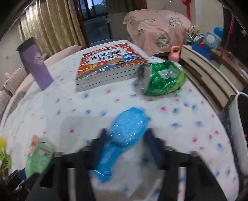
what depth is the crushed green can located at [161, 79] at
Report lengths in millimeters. ~144 mm.
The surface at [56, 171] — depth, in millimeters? ~42 mm.
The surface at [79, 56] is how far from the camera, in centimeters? ~36.2 cm.
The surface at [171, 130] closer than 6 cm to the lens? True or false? False.
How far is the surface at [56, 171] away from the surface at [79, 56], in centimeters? ~45.8 cm.
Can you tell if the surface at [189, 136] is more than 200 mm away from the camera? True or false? False.
